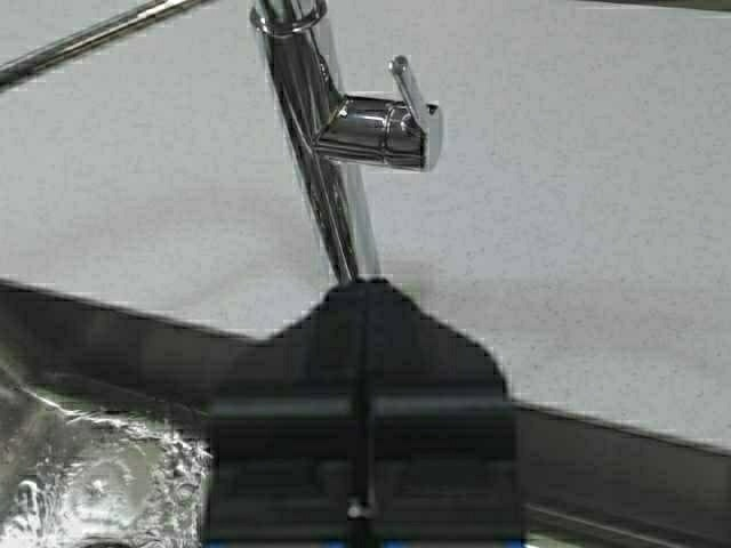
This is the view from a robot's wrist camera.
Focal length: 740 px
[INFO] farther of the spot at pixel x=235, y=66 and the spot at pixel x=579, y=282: spot at pixel x=235, y=66
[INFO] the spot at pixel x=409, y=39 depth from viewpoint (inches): 28.6
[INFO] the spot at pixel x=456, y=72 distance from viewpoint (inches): 27.1
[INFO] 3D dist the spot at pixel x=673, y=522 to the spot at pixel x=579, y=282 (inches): 7.7
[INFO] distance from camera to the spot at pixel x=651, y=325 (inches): 19.7
